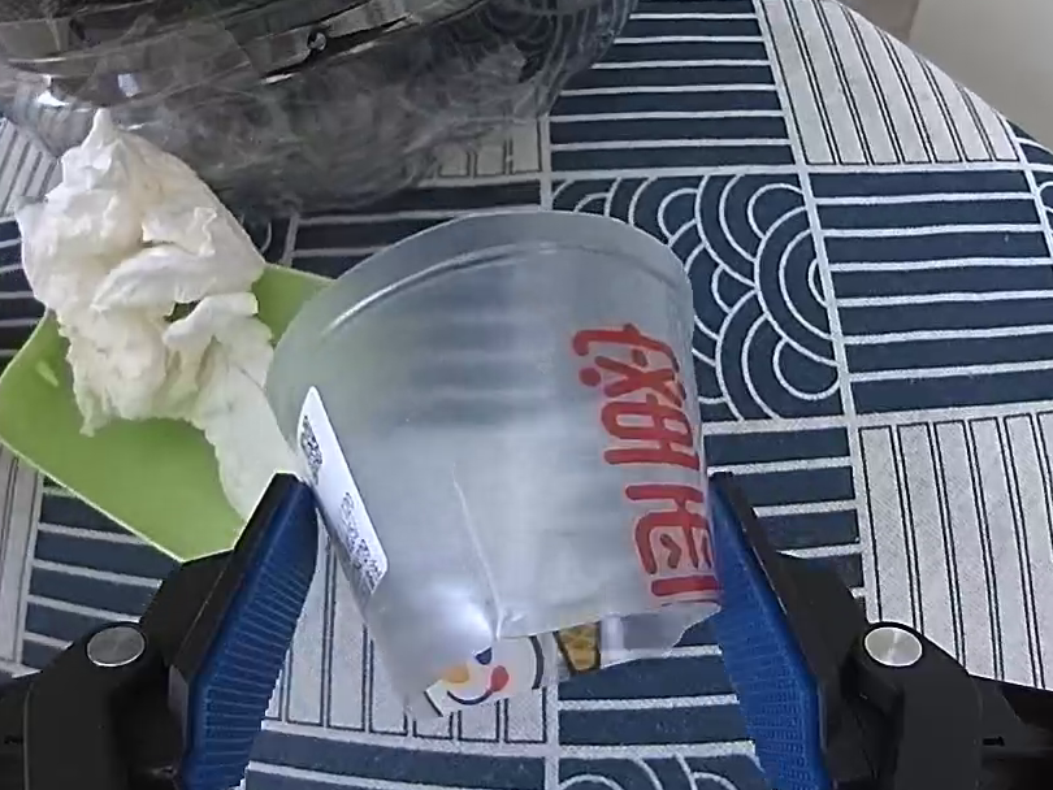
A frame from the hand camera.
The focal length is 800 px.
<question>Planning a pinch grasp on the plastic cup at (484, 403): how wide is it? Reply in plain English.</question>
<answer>Just about 2.2 inches.</answer>
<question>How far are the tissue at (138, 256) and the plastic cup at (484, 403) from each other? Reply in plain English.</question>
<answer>approx 3.7 inches</answer>
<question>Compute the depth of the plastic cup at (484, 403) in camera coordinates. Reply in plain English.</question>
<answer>Looks like 4.1 inches.</answer>
